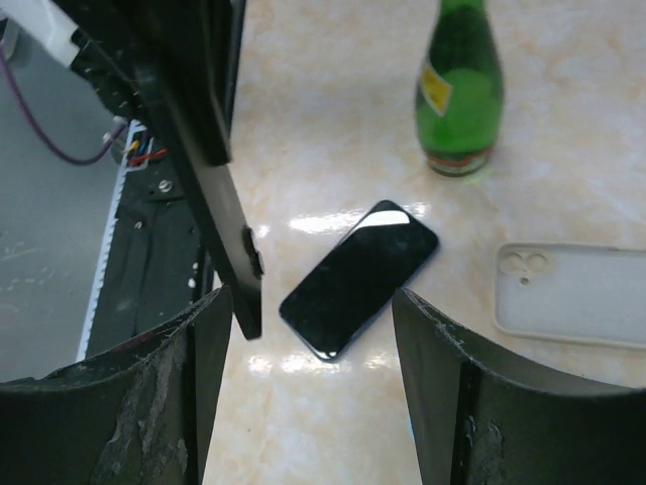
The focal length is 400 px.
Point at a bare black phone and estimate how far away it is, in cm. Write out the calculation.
Location: (358, 278)
Edges: (300, 340), (415, 218)
Size in the image = √((415 − 300)² + (340 − 218)²) = 168 px
Physical size ≈ 14.7 cm
Depth = focal length × physical size / size in the image = 400 × 14.7 / 168 = 35.0 cm
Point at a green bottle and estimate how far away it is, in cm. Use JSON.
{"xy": [459, 91], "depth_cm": 26.5}
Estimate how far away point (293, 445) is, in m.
0.322
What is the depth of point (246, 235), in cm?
21.5
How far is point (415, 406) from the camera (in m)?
0.116
